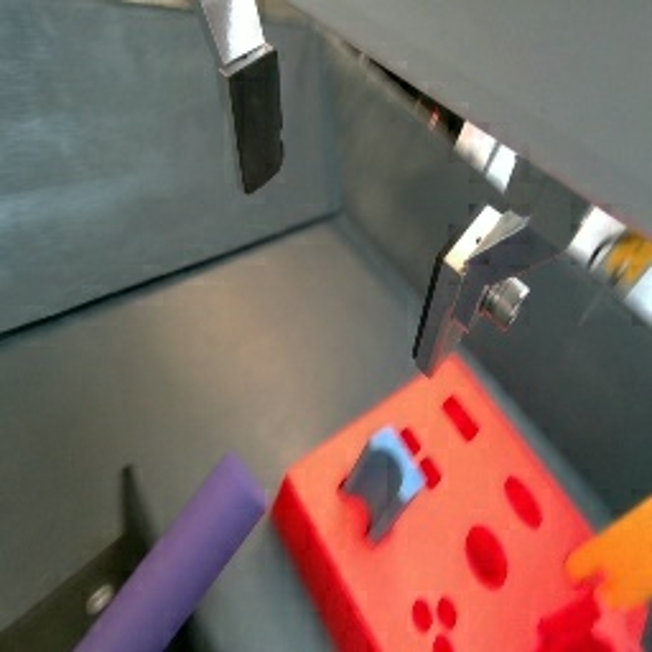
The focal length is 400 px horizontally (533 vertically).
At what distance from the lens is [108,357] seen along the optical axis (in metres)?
0.348

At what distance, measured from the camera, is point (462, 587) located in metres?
0.286

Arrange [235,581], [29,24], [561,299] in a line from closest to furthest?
1. [235,581]
2. [29,24]
3. [561,299]

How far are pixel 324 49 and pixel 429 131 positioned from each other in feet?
0.623

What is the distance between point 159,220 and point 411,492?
12.57 inches

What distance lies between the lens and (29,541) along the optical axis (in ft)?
0.846

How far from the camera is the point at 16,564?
0.819ft

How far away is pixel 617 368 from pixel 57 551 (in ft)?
1.751

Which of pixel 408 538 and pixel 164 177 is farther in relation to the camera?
pixel 164 177

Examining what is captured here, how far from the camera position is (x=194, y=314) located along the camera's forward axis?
1.338ft

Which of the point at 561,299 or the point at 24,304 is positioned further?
the point at 561,299

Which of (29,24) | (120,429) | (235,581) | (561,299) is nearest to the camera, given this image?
(235,581)

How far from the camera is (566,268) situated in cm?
44.9

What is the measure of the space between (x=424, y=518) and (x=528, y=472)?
134mm

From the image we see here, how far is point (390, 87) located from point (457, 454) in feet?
1.239

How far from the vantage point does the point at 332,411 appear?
0.400 metres

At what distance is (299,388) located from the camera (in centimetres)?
40.1

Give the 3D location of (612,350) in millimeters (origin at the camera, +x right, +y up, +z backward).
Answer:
(323, -20, -432)

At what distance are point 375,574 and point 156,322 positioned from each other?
263 mm

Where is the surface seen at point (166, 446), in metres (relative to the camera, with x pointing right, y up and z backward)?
(-0.124, -0.074, -0.323)

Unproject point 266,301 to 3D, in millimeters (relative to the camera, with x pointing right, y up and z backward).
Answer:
(-60, 21, -453)

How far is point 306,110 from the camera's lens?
565 mm

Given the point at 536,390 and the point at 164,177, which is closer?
the point at 164,177
